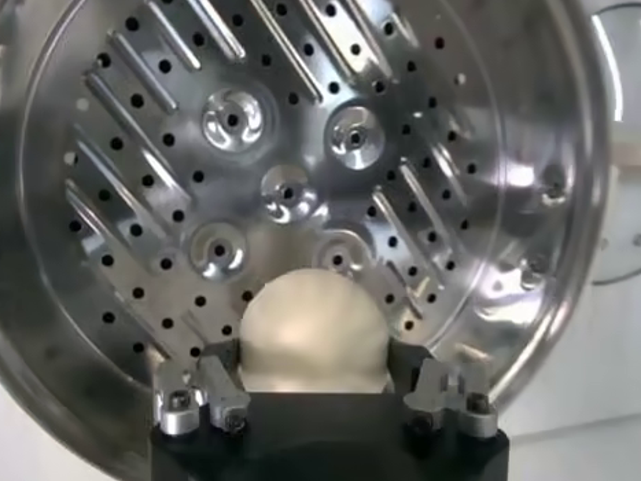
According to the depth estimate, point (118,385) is twenty-four centimetres from the camera.
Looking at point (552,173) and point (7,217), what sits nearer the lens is point (7,217).
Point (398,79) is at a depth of twenty-seven centimetres.
